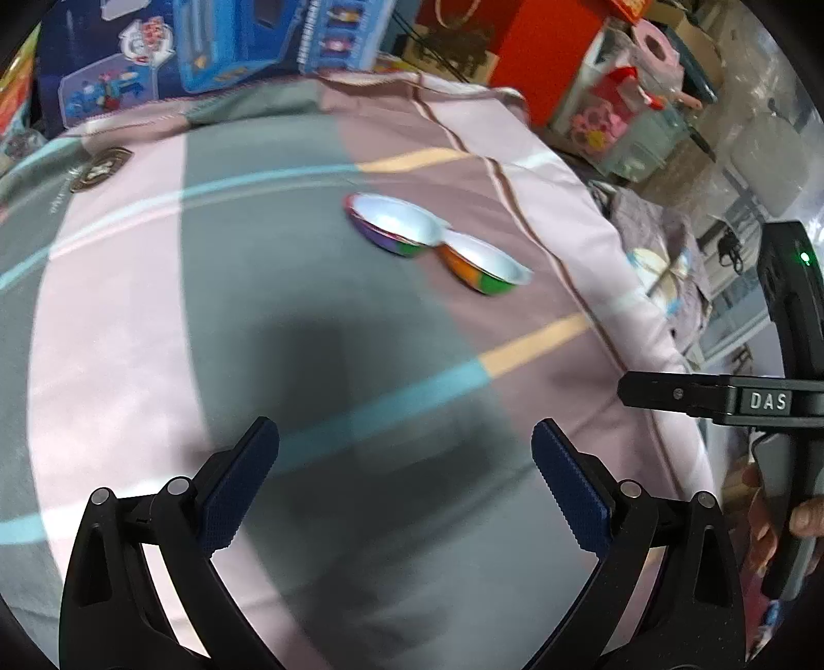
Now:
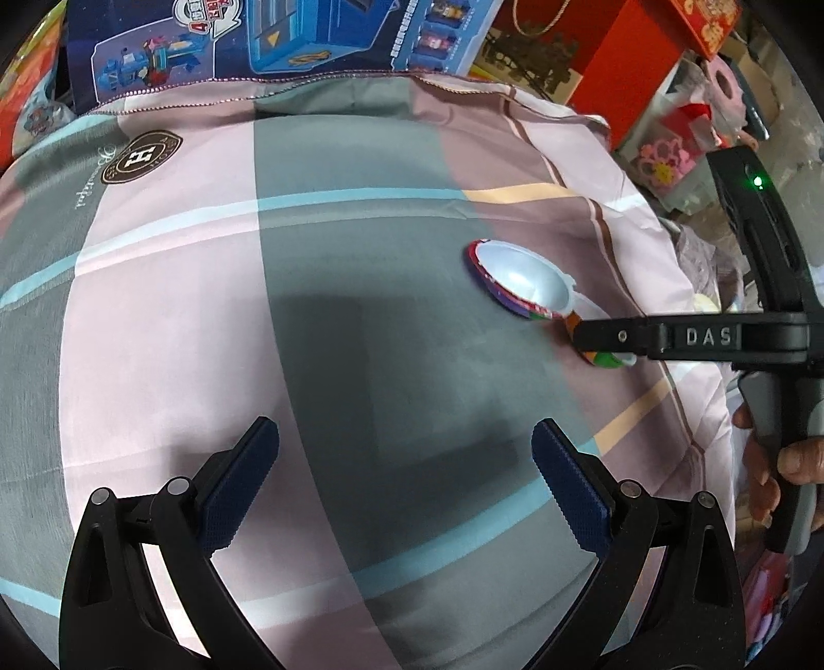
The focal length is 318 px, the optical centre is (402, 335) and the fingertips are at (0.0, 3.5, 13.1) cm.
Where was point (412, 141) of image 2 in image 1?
[316, 131]
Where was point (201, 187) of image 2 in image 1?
[145, 187]
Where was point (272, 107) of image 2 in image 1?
[201, 119]
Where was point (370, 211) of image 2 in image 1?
[267, 188]
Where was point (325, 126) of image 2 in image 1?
[243, 129]
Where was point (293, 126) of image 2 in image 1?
[218, 132]
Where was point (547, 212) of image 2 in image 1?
[442, 174]
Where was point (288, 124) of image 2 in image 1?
[214, 131]
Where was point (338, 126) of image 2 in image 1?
[253, 127]
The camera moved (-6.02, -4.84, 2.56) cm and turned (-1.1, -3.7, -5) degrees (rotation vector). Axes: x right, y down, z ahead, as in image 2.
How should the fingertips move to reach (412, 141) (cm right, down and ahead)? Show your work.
Same point in image 1: (316, 131)
Lens distortion: too large to triangulate
Depth by eye ~ 23.2 cm
Right of the camera ~ 0.8 cm
Down from the camera ~ -16.4 cm
From the fingertips = (right, down, depth) - fingertips = (0.8, -16.4, 23.2) - (0.0, 3.5, 13.1) = (0.8, -19.9, 10.1) cm
Between the fingers? no
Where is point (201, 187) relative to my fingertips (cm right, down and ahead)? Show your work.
Same point in image 1: (145, 187)
Lens distortion: too large to triangulate
Depth by eye ~ 16.7 cm
Right of the camera ~ -13.7 cm
Down from the camera ~ -10.0 cm
From the fingertips = (right, down, depth) - fingertips = (-13.7, -10.0, 16.7) - (0.0, 3.5, 13.1) = (-13.7, -13.5, 3.6) cm
Between the fingers? no
